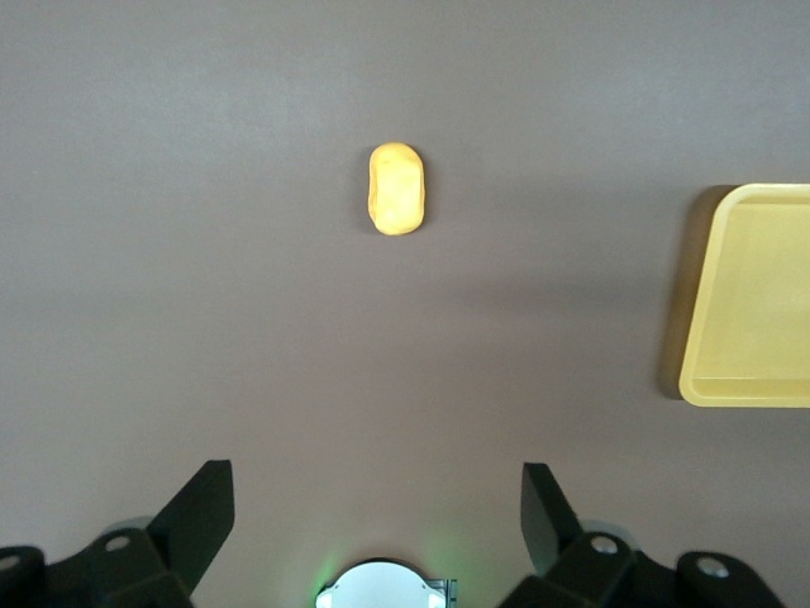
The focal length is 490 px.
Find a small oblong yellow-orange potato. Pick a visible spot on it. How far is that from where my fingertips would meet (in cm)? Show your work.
Where the fingertips would meet: at (378, 494), depth ≈ 16.4 cm
Small oblong yellow-orange potato: at (395, 165), depth ≈ 47.3 cm
Forward = object depth − fingertip depth = 47.3 − 16.4 = 30.9 cm
Right of the fingertips ≈ -0.3 cm
Down from the fingertips ≈ -20.1 cm
Straight-line distance = √(forward² + right² + down²) = √(30.9² + (-0.3)² + (-20.1)²) = 36.9 cm
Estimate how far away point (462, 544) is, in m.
0.669
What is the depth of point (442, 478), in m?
0.636
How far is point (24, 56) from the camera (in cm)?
48.5
